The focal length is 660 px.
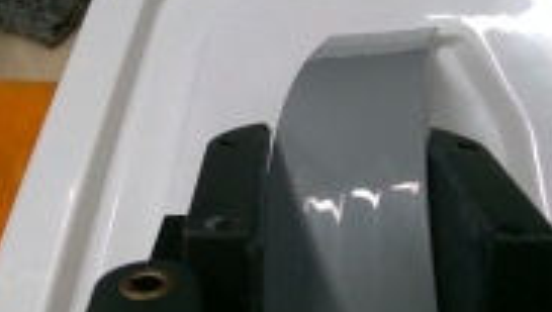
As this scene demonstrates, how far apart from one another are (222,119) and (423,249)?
9.2cm

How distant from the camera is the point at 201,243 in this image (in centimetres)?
7.1

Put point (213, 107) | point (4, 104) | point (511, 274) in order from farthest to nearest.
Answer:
1. point (4, 104)
2. point (213, 107)
3. point (511, 274)

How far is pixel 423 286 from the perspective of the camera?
8.0cm

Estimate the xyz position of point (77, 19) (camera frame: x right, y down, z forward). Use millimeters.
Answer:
(-135, -93, 445)

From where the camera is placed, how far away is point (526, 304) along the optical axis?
7.0cm

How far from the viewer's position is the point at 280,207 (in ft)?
0.291

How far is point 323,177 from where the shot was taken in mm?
89

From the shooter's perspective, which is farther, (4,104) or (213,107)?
(4,104)

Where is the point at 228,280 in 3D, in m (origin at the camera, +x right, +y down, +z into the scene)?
(-0.005, 0.013, 0.072)

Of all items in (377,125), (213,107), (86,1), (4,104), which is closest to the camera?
(377,125)

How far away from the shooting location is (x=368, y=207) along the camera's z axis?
0.086m

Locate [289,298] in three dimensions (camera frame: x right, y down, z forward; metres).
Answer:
(0.002, 0.018, 0.084)

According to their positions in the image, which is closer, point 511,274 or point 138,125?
point 511,274

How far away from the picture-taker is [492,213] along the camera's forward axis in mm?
73

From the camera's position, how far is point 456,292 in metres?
0.078

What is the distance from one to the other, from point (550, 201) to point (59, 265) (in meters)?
0.104

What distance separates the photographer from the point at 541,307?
7.0cm

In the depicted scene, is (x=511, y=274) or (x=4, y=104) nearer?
(x=511, y=274)

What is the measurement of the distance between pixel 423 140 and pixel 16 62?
1.313 feet

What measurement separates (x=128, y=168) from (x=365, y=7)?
2.98 inches
